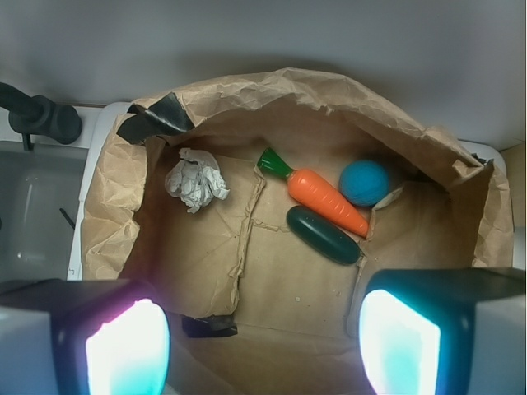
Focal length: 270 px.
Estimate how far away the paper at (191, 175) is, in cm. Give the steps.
Physical span ≈ 4.8 cm
Opposite edges: (180, 151), (205, 205)
Span in pixels = √((205 - 180)² + (205 - 151)²) = 60 px
Depth = focal length · physical span / span in pixels = 270 · 4.8 / 60 = 21.6 cm
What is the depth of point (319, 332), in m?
0.239
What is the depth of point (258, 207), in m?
0.253
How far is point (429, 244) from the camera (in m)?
0.233
